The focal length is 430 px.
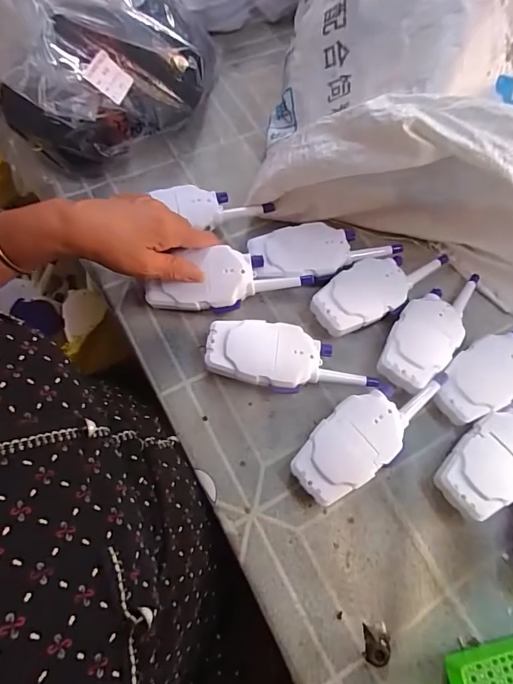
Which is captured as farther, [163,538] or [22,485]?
[163,538]

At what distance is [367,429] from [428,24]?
1.298 feet

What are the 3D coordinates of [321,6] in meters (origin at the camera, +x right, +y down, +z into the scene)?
(0.075, -0.383, 0.483)

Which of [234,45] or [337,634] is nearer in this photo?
[337,634]

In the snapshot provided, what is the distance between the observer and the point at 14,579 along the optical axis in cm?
19.0

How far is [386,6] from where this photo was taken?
17.10 inches

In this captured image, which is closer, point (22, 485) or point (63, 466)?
point (22, 485)

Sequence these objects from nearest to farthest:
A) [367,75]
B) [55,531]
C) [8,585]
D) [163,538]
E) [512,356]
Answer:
[8,585] → [55,531] → [163,538] → [512,356] → [367,75]

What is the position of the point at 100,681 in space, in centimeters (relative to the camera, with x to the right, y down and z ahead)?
(-7.1, 15.6, 19.8)

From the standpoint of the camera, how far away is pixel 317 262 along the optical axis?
1.463 ft

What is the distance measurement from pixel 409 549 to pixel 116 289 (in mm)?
374

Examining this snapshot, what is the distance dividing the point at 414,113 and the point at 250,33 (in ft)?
1.343

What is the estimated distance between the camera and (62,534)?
22.1cm

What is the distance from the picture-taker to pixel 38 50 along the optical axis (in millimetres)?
388

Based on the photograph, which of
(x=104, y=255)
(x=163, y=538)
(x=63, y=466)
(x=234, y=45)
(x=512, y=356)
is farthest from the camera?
(x=234, y=45)

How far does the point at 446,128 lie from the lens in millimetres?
344

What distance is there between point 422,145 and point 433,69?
0.102 meters

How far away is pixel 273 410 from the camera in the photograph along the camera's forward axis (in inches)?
16.24

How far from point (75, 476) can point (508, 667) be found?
358 mm

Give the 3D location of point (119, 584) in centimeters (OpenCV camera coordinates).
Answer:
(-7.3, 12.9, 23.0)

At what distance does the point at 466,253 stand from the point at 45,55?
1.531 ft

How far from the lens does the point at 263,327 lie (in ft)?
1.353

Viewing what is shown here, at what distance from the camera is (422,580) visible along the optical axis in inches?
14.01
